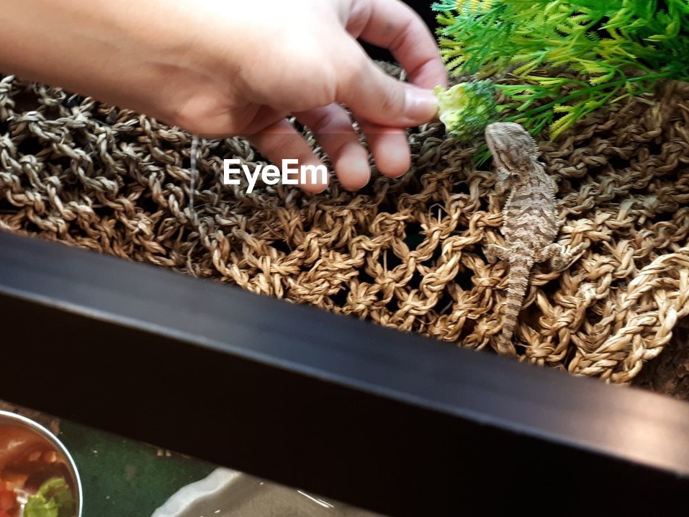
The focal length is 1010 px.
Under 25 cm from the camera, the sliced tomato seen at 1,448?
no
